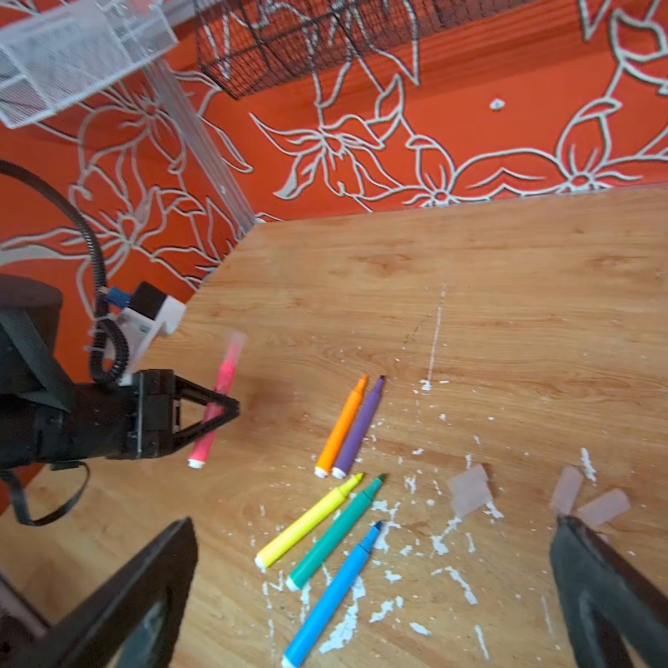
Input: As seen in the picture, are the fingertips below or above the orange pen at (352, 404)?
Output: The fingertips appear below the orange pen at (352, 404) in the picture.
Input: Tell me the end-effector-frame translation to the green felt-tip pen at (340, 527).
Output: Go 3.6 cm to the left, 23.0 cm down and 17.5 cm forward.
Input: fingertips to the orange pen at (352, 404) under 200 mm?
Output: Nope
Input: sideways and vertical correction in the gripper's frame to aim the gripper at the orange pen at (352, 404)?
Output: The in-plane displacement from the gripper axis to the orange pen at (352, 404) amounts to 3.2 cm to the left and 18.9 cm down.
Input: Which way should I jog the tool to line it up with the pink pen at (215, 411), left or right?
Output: Left, no doubt.
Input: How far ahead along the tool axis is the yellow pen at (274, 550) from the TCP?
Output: Around 16.9 cm forward.
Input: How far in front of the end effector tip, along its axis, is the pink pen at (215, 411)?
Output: The pink pen at (215, 411): 24.8 cm.
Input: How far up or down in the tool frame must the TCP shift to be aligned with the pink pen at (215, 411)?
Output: The up/down offset of the pink pen at (215, 411) from the tool axis, in the gripper frame, is 16.0 cm down.
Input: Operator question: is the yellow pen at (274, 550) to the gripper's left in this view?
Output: Yep
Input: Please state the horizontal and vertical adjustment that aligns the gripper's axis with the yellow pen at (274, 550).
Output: The in-plane displacement from the gripper axis to the yellow pen at (274, 550) amounts to 10.0 cm to the left and 25.3 cm down.
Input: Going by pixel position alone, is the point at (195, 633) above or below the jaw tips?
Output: In the 2D image, the point at (195, 633) is below the jaw tips.
